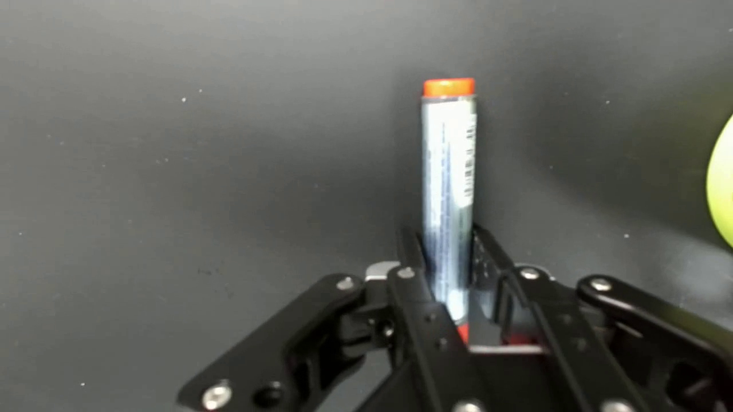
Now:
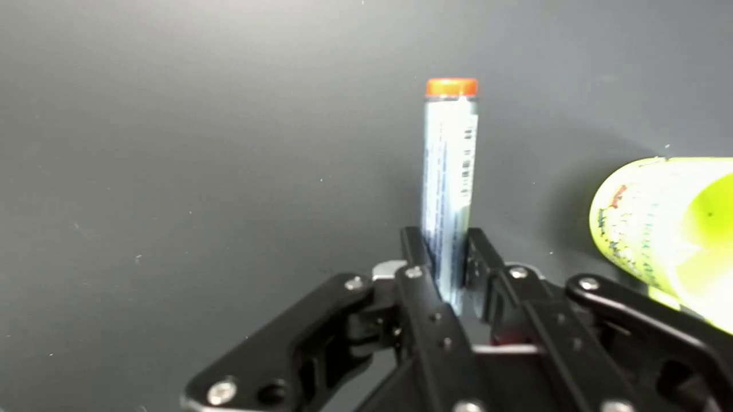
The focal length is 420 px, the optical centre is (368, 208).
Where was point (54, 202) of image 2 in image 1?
out of view
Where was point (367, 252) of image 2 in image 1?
[285, 237]
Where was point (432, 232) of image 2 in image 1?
moved
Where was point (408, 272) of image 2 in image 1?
on the gripper
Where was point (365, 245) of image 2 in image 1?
[279, 226]
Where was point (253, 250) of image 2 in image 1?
[71, 237]
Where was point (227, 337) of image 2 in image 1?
[51, 383]
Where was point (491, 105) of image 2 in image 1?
out of view
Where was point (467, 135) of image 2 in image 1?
moved
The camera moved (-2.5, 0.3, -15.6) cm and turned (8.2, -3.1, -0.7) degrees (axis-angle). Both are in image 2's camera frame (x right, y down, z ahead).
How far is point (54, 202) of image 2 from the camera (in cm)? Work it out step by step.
Same point in image 1: out of view, so can't triangulate
Depth ≈ 35.0 cm
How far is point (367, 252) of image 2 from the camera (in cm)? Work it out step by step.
Same point in image 1: (285, 237)
Lens distortion: small
Without the rotation = (285, 237) rotated by (-8.2, 3.1, 0.7) degrees = (306, 297)
Parallax in x = 306 − 367 = -61 px
Pixels from centre = 306 − 368 = -62 px
Depth = (focal length × move right − pixels from centre × move ahead) / parallax = (420 × (-2.5) − (-62) × (-15.6)) / (-61) = (-1050 − 967.2) / (-61) = -2017.2 / (-61) = 33.1 cm
